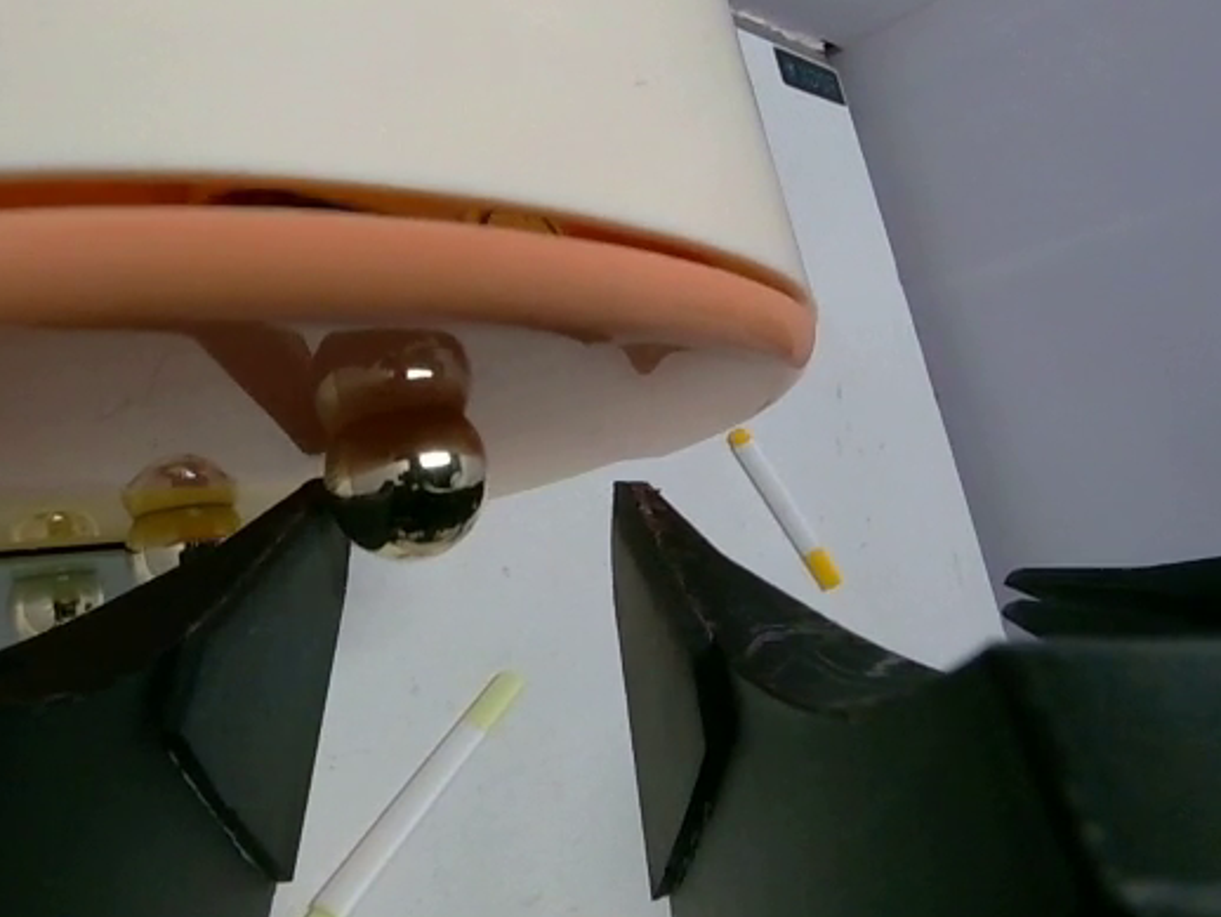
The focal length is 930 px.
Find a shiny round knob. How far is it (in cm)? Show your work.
Pixel: (404, 475)
Opposite edges: (326, 483), (484, 483)
Span in the image = 484 − 326 = 158 px
Physical span ≈ 2.1 cm
Depth = focal length × physical span / span in the image = 930 × 2.1 / 158 = 12.4 cm
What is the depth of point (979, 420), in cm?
79.9
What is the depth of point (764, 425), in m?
0.59
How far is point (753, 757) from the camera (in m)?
0.06
